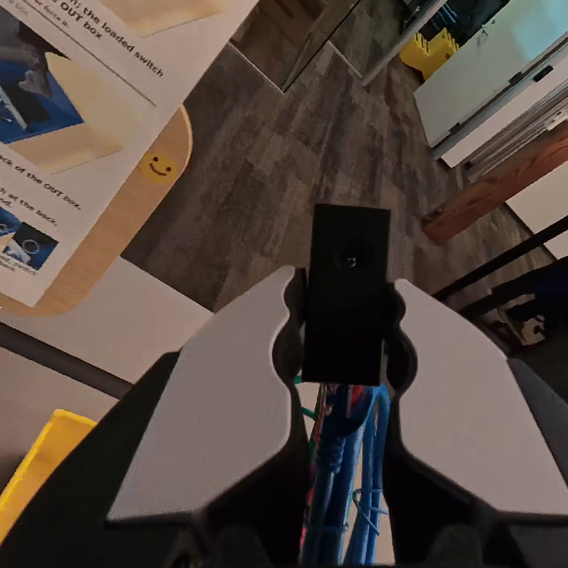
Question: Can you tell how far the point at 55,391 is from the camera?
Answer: Approx. 51.0 cm

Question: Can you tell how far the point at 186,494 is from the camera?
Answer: Approx. 6.8 cm

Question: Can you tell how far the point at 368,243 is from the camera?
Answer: Approx. 11.9 cm

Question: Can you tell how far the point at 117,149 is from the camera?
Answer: Approx. 33.8 cm

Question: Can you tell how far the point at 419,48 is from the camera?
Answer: Approx. 472.5 cm

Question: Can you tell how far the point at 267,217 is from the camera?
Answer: Approx. 203.9 cm

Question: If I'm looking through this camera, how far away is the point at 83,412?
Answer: Approx. 51.4 cm

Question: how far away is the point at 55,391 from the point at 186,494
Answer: Approx. 50.4 cm

